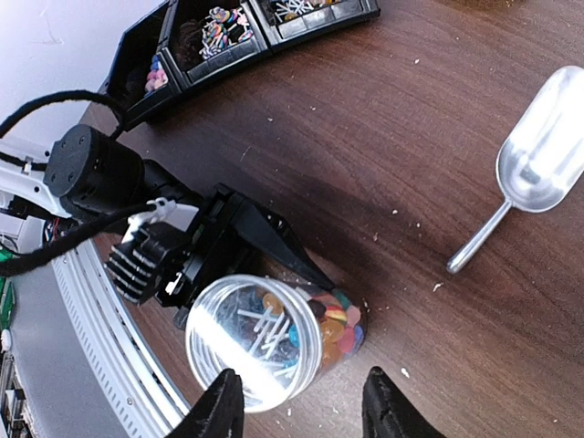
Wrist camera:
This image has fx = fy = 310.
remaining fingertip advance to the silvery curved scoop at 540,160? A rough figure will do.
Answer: approx. 11 cm
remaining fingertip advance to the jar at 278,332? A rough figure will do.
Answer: approx. 4 cm
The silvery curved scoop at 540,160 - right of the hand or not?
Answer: yes
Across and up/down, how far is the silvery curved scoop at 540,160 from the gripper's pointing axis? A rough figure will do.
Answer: right by 18 cm, up by 6 cm
